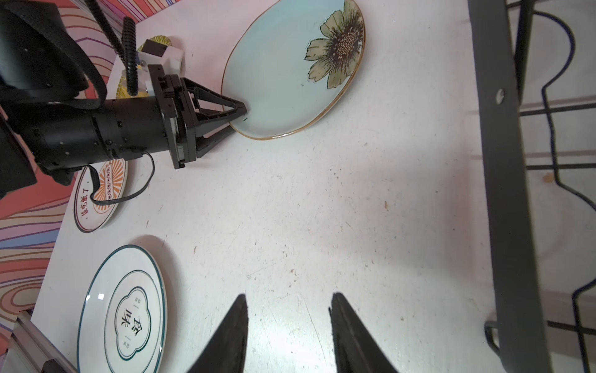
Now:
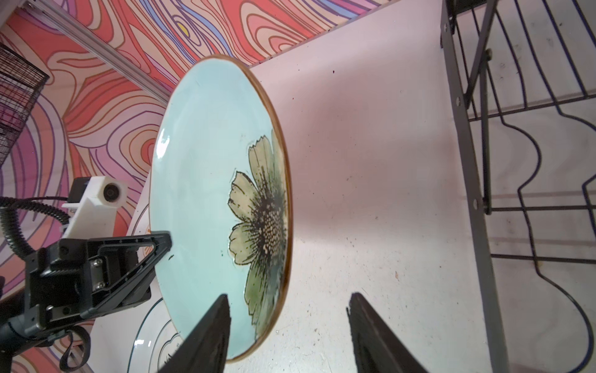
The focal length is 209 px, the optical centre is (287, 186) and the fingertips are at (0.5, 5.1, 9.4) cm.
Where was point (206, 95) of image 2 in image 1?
out of view
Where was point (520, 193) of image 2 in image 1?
[545, 92]
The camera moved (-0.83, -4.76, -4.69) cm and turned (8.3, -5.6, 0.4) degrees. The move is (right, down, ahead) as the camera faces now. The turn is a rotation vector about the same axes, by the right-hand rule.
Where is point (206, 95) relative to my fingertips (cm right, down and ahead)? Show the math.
Same point in image 1: out of view, so can't triangulate
Depth ≈ 15.1 cm
Right of the camera ≈ -5.9 cm
Down from the camera ≈ -6.1 cm
Offset = (right, down, depth) - fingertips = (-5.9, -6.1, 15.1) - (0.5, 5.1, 9.4) = (-6.4, -11.2, 5.7) cm
Is that point where the fingertips would close? no
